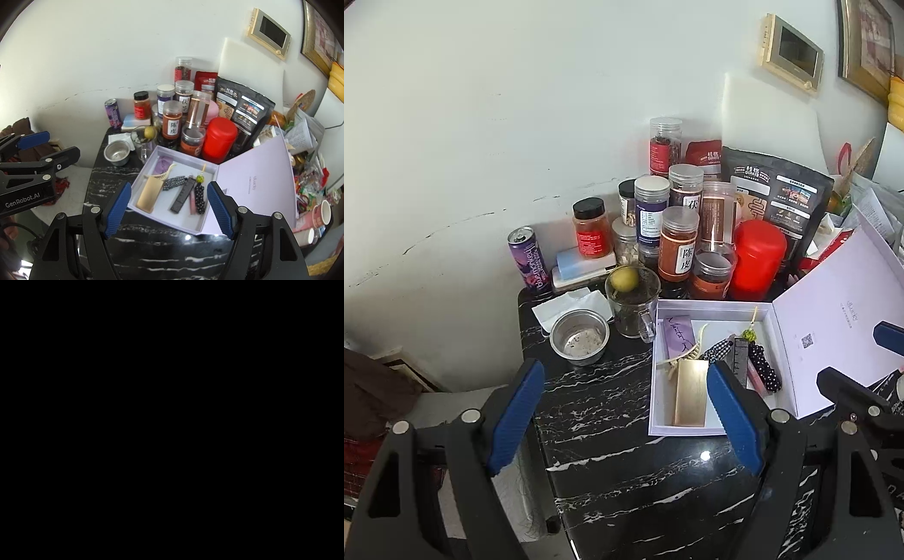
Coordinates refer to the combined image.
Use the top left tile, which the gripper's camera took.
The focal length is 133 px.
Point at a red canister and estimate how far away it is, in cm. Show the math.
Location: (219, 142)
Opposite edges: (205, 134), (232, 146)
Apparent size = sqrt((232 - 205)^2 + (146 - 134)^2) = 30 px
True size: about 9.4 cm
Distance from the camera = focal length * true size / apparent size = 133 * 9.4 / 30 = 41.7 cm
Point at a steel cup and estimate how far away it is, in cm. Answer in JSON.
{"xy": [117, 153], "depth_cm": 49.3}
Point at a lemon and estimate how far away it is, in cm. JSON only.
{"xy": [149, 133], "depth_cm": 50.5}
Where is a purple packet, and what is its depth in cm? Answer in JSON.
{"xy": [163, 164], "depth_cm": 44.7}
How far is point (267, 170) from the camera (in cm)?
22.1
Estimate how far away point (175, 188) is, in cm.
40.8
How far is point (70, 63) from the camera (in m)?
0.359
